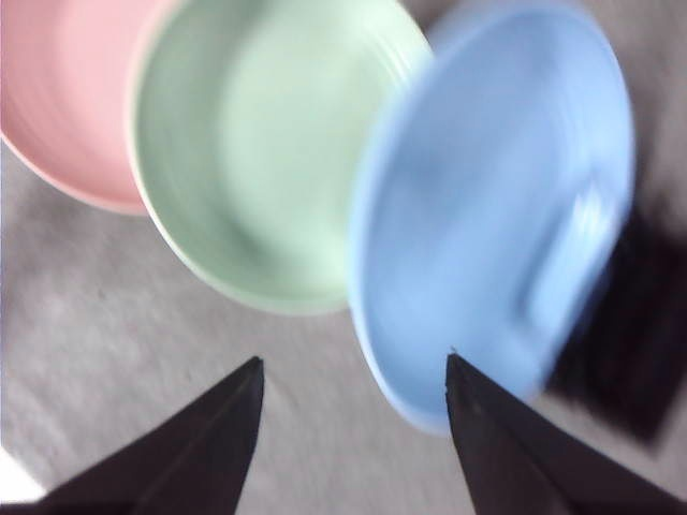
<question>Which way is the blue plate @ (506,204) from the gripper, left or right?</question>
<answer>Right, as far as I can tell.</answer>
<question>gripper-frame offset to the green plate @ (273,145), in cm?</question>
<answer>Go 4.9 centimeters to the left, 2.8 centimeters up and 19.9 centimeters forward.</answer>
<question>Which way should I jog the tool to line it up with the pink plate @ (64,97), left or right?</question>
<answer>My answer: left.</answer>
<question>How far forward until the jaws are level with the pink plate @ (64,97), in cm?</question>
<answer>Something like 25.5 centimeters.</answer>
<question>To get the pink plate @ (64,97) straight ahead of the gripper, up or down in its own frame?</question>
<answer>For pointing at the pink plate @ (64,97), the required vertical shift in the tool frame is up.</answer>
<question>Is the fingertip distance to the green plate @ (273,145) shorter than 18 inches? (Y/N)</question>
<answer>Y</answer>
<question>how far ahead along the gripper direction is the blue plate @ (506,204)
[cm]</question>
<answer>The blue plate @ (506,204) is 14.4 centimeters ahead.</answer>
